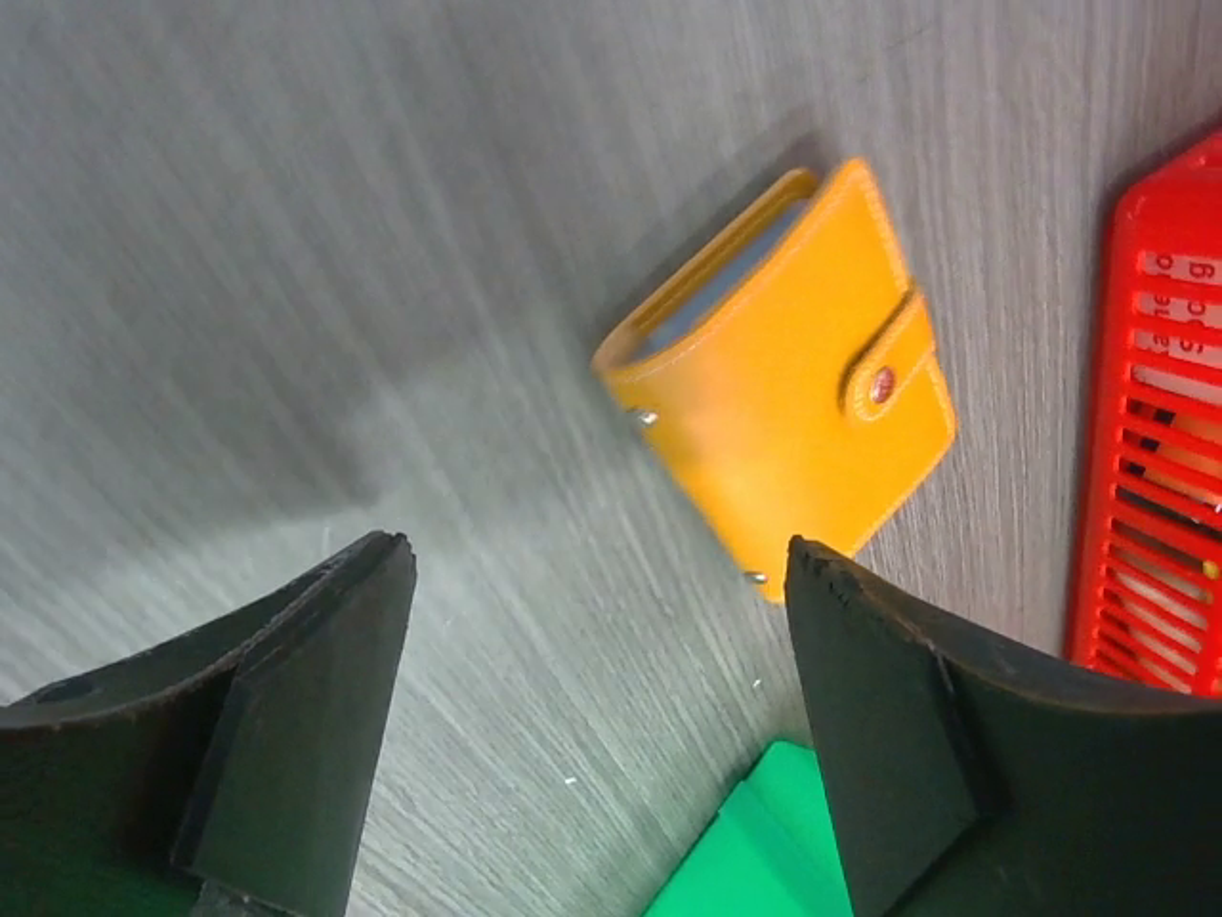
will need to grip the card holder, how wide is it
Measure in mm. Roughly is fine. 76
What depth would a depth sensor at the camera report for the card holder (mm)? Roughly is fine. 172
